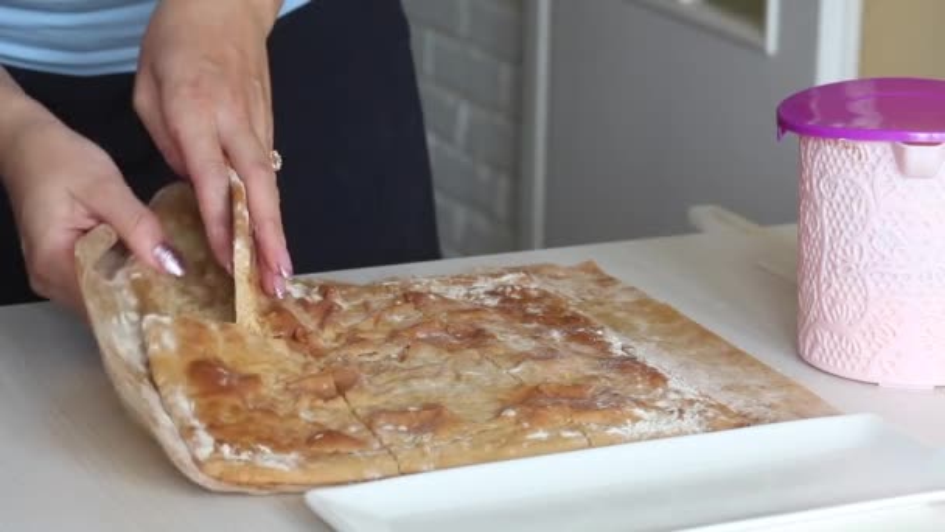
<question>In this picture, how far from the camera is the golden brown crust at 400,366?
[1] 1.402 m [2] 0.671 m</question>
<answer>1</answer>
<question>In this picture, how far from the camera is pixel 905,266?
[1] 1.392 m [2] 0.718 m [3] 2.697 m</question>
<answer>1</answer>
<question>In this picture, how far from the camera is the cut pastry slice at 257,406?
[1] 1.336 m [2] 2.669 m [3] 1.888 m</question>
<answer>1</answer>
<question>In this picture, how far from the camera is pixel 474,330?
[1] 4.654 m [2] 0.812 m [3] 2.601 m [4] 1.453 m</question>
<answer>4</answer>
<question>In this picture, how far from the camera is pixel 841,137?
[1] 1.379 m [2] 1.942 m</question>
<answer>1</answer>
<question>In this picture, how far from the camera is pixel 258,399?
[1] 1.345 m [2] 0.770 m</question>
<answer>1</answer>
